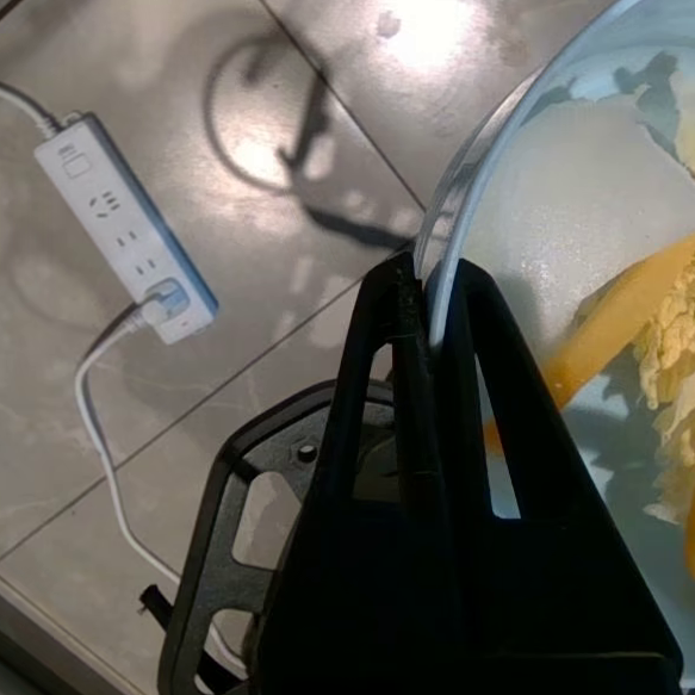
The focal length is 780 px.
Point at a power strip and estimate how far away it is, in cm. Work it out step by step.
Pixel: (80, 159)
Edges: (60, 130), (197, 331)
Size in pixels = sqrt((197 - 60)**2 + (331 - 130)**2) = 243 px
Real size ~ 21.5 cm
Depth = focal length * real size / size in pixels = 780 * 21.5 / 243 = 69.0 cm
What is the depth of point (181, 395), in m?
0.80
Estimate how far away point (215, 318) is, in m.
0.77
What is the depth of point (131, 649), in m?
0.91
